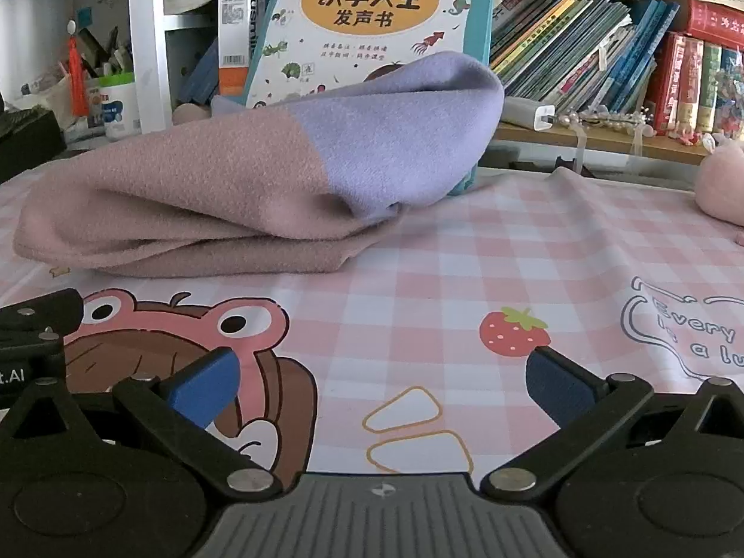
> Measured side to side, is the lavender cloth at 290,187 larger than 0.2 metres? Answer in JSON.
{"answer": false}
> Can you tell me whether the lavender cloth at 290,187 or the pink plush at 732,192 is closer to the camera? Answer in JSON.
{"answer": "lavender cloth"}
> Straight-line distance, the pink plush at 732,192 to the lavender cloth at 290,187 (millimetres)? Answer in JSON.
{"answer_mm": 409}
